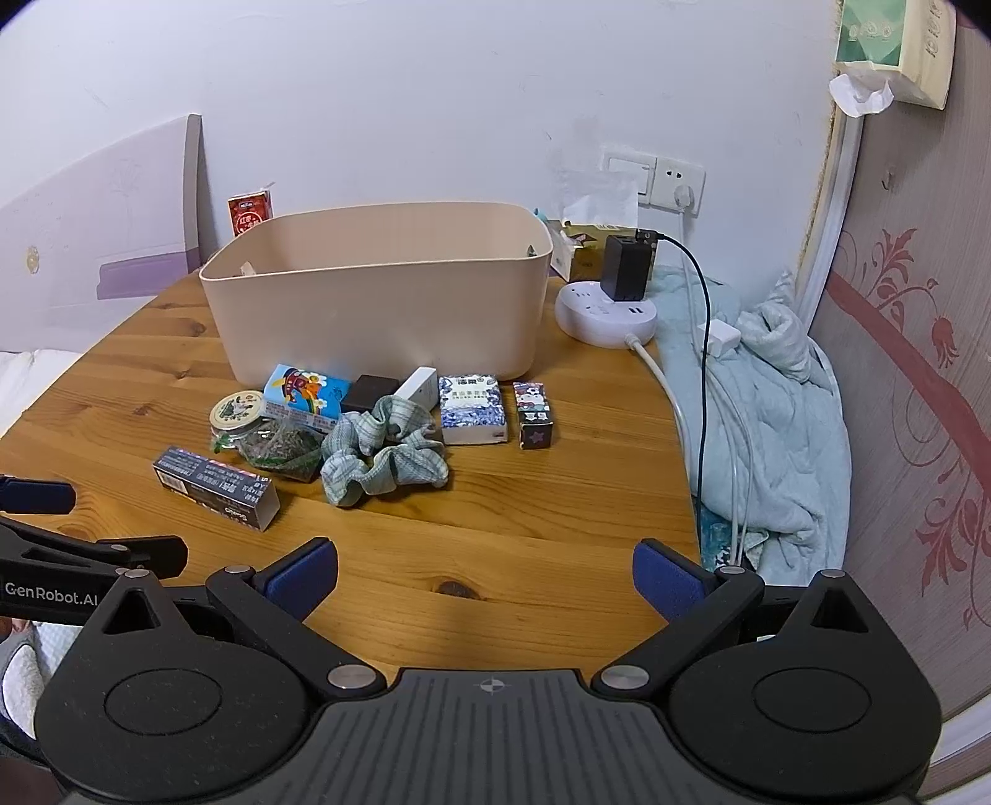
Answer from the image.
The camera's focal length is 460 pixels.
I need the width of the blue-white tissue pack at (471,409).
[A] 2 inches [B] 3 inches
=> A
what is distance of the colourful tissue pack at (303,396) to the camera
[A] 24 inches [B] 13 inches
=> B
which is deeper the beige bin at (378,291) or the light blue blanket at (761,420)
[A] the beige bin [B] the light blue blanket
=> B
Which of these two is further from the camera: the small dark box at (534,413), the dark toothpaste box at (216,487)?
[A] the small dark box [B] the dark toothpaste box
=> A
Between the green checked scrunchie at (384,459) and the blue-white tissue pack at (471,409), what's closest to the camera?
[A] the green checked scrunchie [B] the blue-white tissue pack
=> A
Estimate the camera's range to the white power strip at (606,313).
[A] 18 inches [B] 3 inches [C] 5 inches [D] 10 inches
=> A
